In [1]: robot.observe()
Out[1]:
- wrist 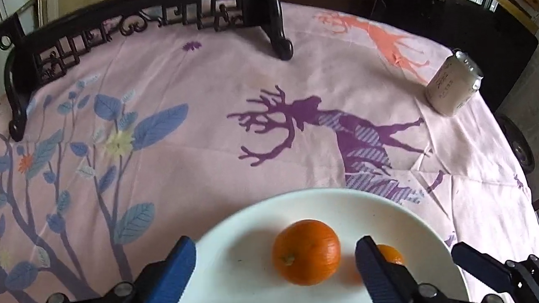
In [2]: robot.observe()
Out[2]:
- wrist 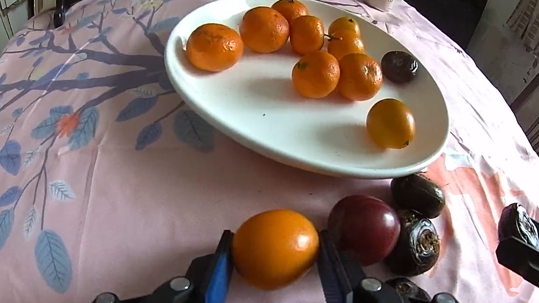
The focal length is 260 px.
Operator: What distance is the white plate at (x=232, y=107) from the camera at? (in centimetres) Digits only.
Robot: 17.7
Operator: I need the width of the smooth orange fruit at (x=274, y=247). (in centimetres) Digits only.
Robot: 3.9
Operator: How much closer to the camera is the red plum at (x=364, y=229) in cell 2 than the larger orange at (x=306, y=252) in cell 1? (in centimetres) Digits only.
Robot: 3.7
